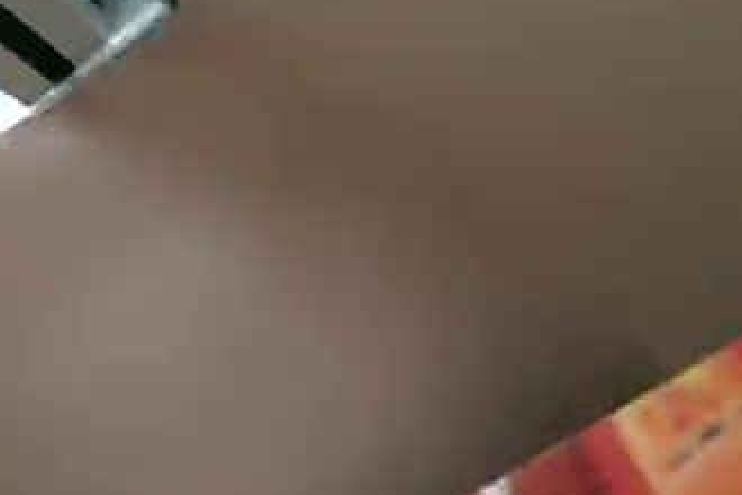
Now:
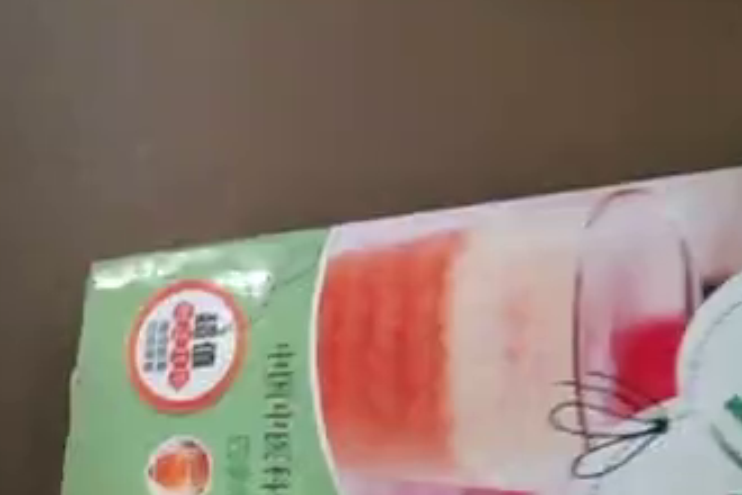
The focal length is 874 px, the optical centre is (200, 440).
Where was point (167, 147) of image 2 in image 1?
[19, 470]
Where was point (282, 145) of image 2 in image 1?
[115, 465]
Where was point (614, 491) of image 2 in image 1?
out of view
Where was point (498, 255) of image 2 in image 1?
out of view
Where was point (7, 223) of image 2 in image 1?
out of view
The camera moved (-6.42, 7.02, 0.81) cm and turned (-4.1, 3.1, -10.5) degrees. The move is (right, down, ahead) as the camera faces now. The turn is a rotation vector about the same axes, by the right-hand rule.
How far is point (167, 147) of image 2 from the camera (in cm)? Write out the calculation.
Same point in image 1: (19, 470)
Lens distortion: small
With the camera's turn undone = (19, 470) rotated by (4.1, -3.1, 10.5) degrees = (-28, 369)
Parallax in y = 369 − 147 = 222 px
Pixels from centre = 369 − 440 = -71 px
Depth = (focal length × move down − pixels from centre × move ahead) ÷ parallax = (874 × 7.02 − (-71) × 0.81) ÷ 222 = (6135.48 − (-57.51)) ÷ 222 = 6192.99 ÷ 222 = 27.9 cm
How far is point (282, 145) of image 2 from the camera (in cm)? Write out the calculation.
Same point in image 1: (115, 465)
Lens distortion: small
With the camera's turn undone = (115, 465) rotated by (4.1, -3.1, 10.5) degrees = (70, 382)
Parallax in y = 382 − 145 = 237 px
Pixels from centre = 382 − 440 = -58 px
Depth = (focal length × move down − pixels from centre × move ahead) ÷ parallax = (874 × 7.02 − (-58) × 0.81) ÷ 237 = (6135.48 − (-46.98)) ÷ 237 = 6182.46 ÷ 237 = 26.1 cm
